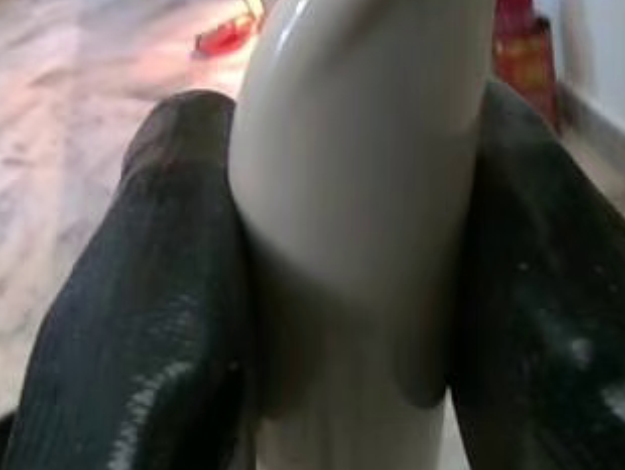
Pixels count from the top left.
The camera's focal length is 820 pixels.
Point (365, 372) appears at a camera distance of 8 centimetres.
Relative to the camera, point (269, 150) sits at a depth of 6 centimetres.
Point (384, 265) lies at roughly 7 centimetres from the camera.
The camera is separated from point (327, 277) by 7 centimetres.
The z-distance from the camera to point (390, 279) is 7 centimetres.
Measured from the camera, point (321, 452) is 9 centimetres away.
